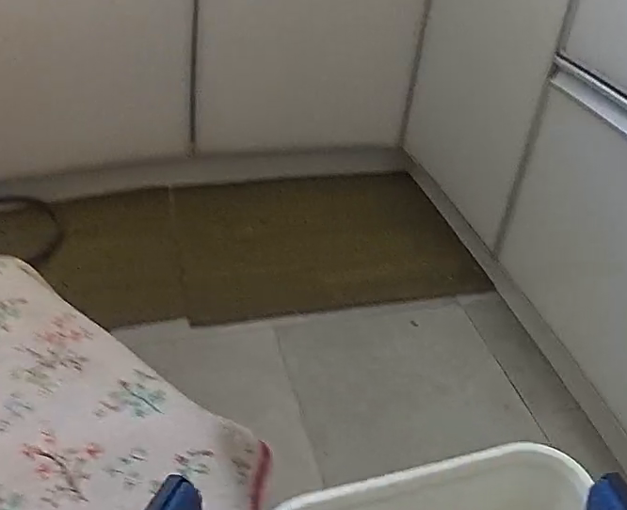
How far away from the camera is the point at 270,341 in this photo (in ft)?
2.602

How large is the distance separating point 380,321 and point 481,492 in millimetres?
495

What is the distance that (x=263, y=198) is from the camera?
1092 millimetres

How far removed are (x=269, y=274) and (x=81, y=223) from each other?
37.4 cm

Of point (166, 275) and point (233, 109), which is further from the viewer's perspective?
point (233, 109)

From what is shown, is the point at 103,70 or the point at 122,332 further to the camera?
the point at 103,70

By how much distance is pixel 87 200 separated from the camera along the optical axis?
3.431ft

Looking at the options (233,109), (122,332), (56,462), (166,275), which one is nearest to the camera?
(56,462)

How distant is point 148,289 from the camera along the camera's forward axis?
86.2 centimetres

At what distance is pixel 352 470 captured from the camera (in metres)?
0.632

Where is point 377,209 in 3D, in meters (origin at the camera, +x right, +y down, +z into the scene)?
(0.120, -0.087, 1.092)

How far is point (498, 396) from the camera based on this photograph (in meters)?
0.734

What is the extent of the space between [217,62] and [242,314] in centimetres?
43.3

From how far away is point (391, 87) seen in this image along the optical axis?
105.6cm

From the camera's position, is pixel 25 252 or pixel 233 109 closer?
pixel 25 252

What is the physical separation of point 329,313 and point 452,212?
340mm

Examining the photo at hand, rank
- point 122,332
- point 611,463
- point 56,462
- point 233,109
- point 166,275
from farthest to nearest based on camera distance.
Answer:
point 233,109 > point 166,275 > point 122,332 > point 611,463 > point 56,462

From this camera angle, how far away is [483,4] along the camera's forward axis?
2.625 feet

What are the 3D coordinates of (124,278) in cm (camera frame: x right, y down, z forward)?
(-29.6, 2.9, 87.9)

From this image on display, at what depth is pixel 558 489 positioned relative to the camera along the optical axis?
13.46 inches

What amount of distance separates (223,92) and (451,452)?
0.695 meters

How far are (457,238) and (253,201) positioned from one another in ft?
1.243

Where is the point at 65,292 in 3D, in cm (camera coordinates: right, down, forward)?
(-38.6, 4.7, 84.5)
